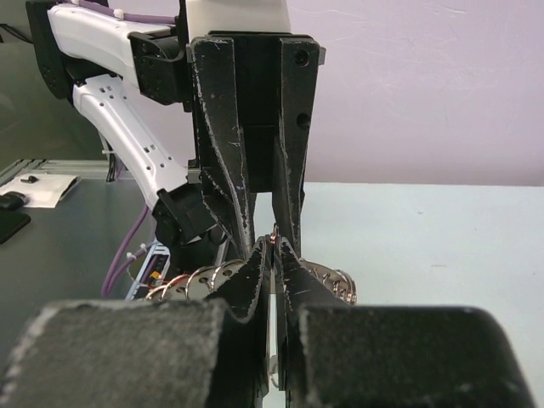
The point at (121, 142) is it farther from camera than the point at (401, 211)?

No.

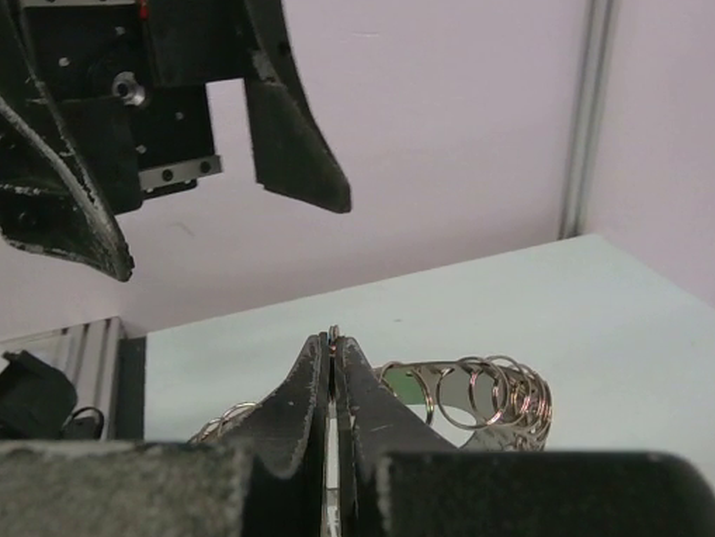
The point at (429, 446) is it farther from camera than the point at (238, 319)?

No.

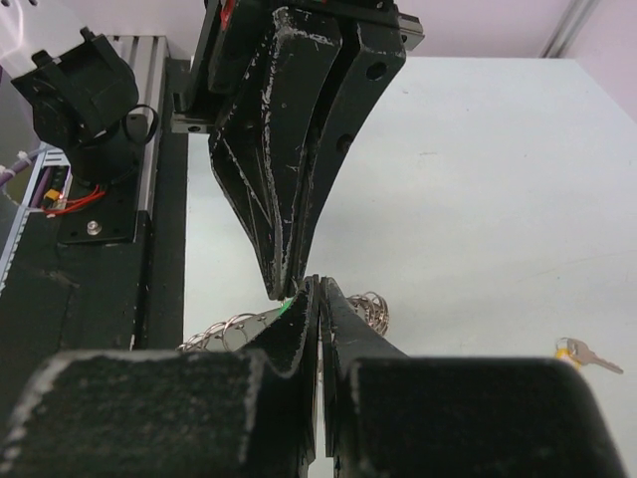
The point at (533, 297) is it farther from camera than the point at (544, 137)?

No.

